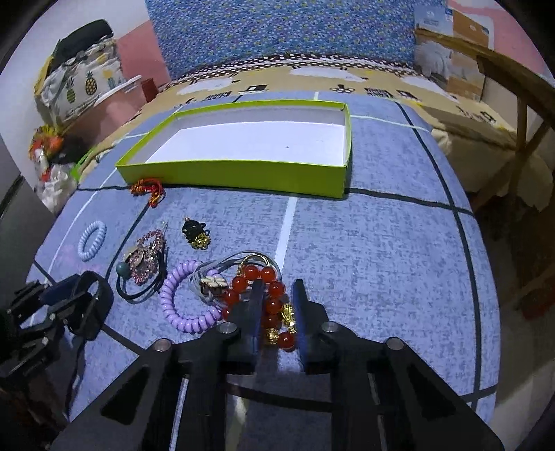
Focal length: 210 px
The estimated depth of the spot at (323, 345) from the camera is 7.0 cm.
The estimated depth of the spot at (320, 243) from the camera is 15.0 cm.
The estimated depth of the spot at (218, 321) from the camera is 12.3 cm.
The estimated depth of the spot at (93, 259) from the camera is 16.7 cm.
